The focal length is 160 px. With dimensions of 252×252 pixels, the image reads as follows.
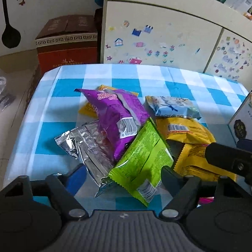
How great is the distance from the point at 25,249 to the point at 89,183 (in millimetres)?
145

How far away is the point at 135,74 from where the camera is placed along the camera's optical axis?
0.32m

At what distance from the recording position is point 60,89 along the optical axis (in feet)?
0.88

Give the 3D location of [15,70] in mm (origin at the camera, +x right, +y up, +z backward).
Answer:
(-662, 336, -736)

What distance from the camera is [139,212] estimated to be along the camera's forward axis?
61mm

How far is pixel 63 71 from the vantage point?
303 millimetres

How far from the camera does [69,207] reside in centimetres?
6.2

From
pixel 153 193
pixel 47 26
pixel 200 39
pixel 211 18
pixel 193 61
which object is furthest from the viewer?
pixel 47 26

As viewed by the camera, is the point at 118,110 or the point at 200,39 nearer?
the point at 118,110

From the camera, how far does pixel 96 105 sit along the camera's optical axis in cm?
17.6

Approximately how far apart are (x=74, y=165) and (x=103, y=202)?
0.06 meters

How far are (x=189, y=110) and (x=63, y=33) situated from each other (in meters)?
0.43

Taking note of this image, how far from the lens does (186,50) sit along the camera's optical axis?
319 mm

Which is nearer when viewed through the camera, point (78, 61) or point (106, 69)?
point (106, 69)

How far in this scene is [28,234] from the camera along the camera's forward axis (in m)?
0.04

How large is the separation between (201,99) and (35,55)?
0.84m

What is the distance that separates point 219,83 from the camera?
0.36m

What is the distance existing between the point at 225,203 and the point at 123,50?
328 mm

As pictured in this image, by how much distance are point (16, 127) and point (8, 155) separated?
0.402 ft

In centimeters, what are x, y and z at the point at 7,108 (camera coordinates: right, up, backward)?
(-54.1, 8.5, -56.7)

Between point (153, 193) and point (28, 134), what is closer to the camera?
point (153, 193)

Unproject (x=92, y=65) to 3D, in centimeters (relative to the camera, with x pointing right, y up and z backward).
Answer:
(-7.3, 13.3, -32.3)

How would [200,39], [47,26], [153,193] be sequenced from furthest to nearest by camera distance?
[47,26] → [200,39] → [153,193]
